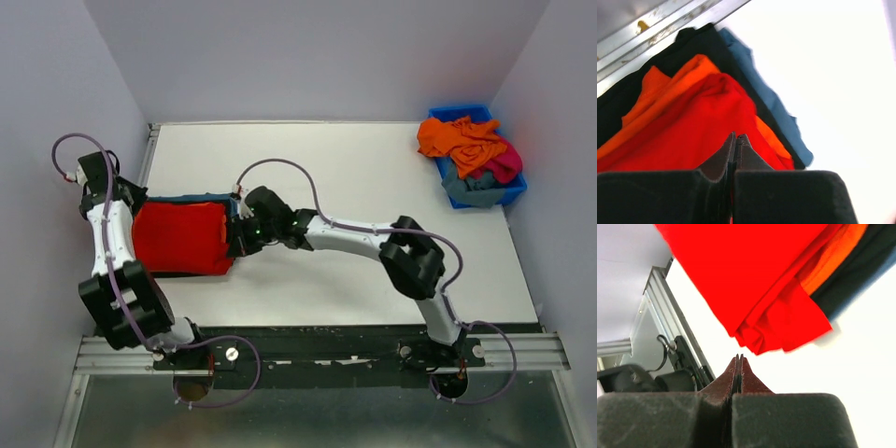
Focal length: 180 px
camera depth of the metal rail seen at (667,23)	0.25 m
camera depth of the red t-shirt seen at (690,135)	0.17 m
camera depth of the surface at (793,141)	0.32 m
